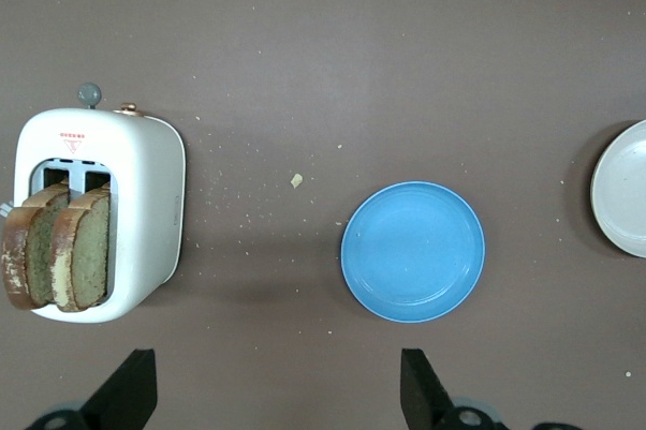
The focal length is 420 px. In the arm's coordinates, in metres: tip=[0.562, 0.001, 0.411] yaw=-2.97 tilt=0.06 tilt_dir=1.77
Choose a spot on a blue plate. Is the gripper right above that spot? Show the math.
Blue plate: at (413, 239)
Where the gripper would land: (298, 202)
Offset right in the picture ≈ 0.160 m
Offset up in the picture ≈ -0.056 m
Picture right, in the arm's axes = (cos(yaw), sin(yaw)) = (cos(-2.97), sin(-2.97)) = (-0.985, -0.171)
Picture up, in the arm's axes = (-sin(yaw), cos(yaw)) = (0.171, -0.985)
Move = offset right * picture right + offset up * picture up = 0.160 * (-0.985, -0.171) + (-0.056) * (0.171, -0.985) = (-0.167, 0.028) m
Target = tip + move = (0.562, 0.001) + (-0.167, 0.028) = (0.395, 0.029) m
Distance to move = sqrt((-0.167)^2 + 0.028^2) = 0.169 m
Lined up (within 0.02 m)? 0.169 >= 0.02, so no
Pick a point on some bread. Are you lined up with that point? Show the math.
Bread: at (27, 233)
Where the gripper would land: (298, 202)
Offset right in the picture ≈ -0.230 m
Offset up in the picture ≈ 0.010 m (measured parallel to the ground, though from here the point appears below the landing spot)
Picture right, in the arm's axes = (cos(yaw), sin(yaw)) = (cos(-2.97), sin(-2.97)) = (-0.985, -0.171)
Picture up, in the arm's axes = (-sin(yaw), cos(yaw)) = (0.171, -0.985)
Move = offset right * picture right + offset up * picture up = -0.230 * (-0.985, -0.171) + 0.010 * (0.171, -0.985) = (0.228, 0.029) m
Target = tip + move = (0.562, 0.001) + (0.228, 0.029) = (0.790, 0.030) m
Distance to move = sqrt(0.228^2 + 0.029^2) = 0.230 m
Lined up (within 0.02 m)? 0.230 >= 0.02, so no
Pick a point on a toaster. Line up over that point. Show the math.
Toaster: at (125, 148)
Where the gripper would land: (298, 202)
Offset right in the picture ≈ -0.167 m
Offset up in the picture ≈ 0.081 m
Picture right, in the arm's axes = (cos(yaw), sin(yaw)) = (cos(-2.97), sin(-2.97)) = (-0.985, -0.171)
Picture up, in the arm's axes = (-sin(yaw), cos(yaw)) = (0.171, -0.985)
Move = offset right * picture right + offset up * picture up = -0.167 * (-0.985, -0.171) + 0.081 * (0.171, -0.985) = (0.178, -0.051) m
Target = tip + move = (0.562, 0.001) + (0.178, -0.051) = (0.740, -0.050) m
Distance to move = sqrt(0.178^2 + (-0.051)^2) = 0.185 m
Lined up to begin with (within 0.02 m)? 0.185 >= 0.02, so no
